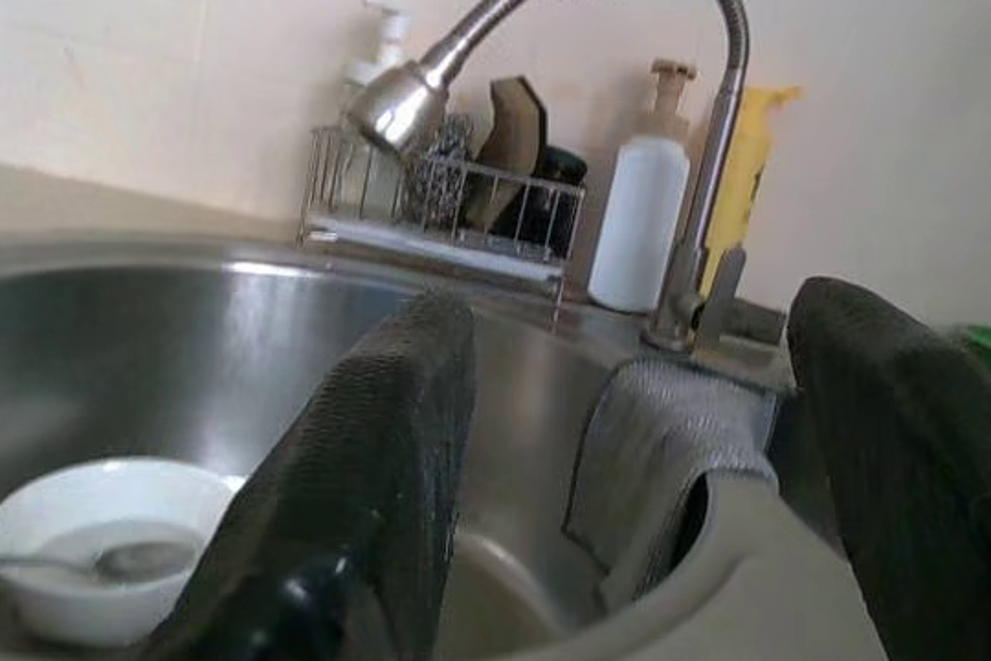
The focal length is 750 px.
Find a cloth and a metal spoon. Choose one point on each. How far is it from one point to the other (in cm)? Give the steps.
Cloth: pixel (659, 463), depth ≈ 38.2 cm
Metal spoon: pixel (94, 564), depth ≈ 39.5 cm
Offset in the image plane ≈ 30.5 cm
Depth offset = 39.5 - 38.2 = 1.3 cm
Distance = sqrt(offset in the image plane^2 + depth offset^2) = sqrt(30.5^2 + 1.3^2) = 30.5 cm
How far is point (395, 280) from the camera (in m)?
0.522
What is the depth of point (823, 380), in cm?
8.9
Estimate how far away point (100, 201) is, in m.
0.542
